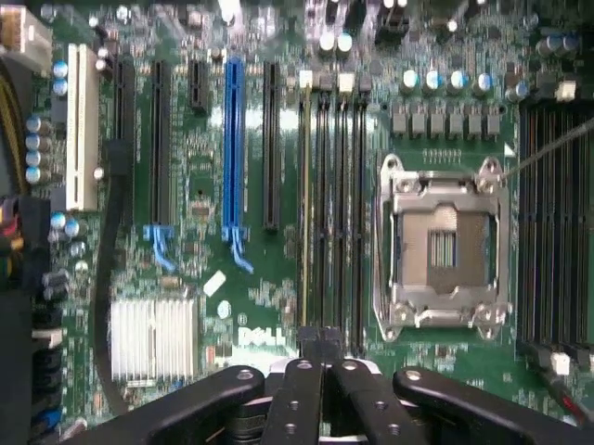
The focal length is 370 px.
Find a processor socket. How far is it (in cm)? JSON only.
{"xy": [440, 269], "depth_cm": 20.2}
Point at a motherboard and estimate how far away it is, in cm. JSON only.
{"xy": [329, 150], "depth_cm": 20.2}
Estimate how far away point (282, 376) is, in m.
0.105
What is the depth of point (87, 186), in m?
0.192
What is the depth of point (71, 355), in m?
0.204
